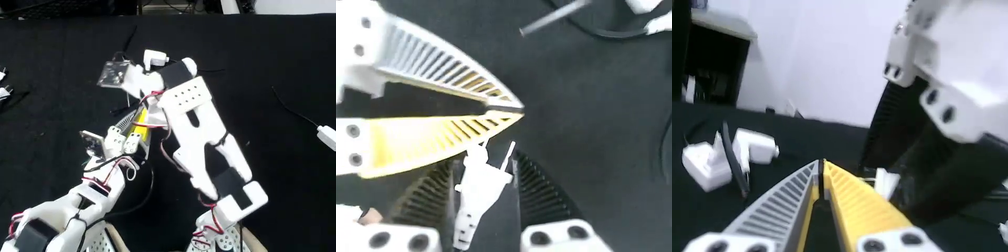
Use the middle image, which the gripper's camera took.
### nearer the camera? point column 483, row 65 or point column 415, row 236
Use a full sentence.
Checking point column 483, row 65 against point column 415, row 236, the one with less depth is point column 415, row 236.

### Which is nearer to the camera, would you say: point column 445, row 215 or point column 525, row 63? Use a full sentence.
Between point column 445, row 215 and point column 525, row 63, the one closer to the camera is point column 445, row 215.

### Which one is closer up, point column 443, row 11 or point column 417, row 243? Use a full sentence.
Comparing point column 443, row 11 and point column 417, row 243, the smaller distance from the camera belongs to point column 417, row 243.

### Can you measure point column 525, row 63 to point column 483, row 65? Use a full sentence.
distance from point column 525, row 63 to point column 483, row 65 is roughly 1.5 in

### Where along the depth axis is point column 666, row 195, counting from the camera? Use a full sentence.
Point column 666, row 195 sits 11.1 in from the camera.

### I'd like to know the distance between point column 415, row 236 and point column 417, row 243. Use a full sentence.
The estimated distance from point column 417, row 243 to point column 415, row 236 is 0.1 in.

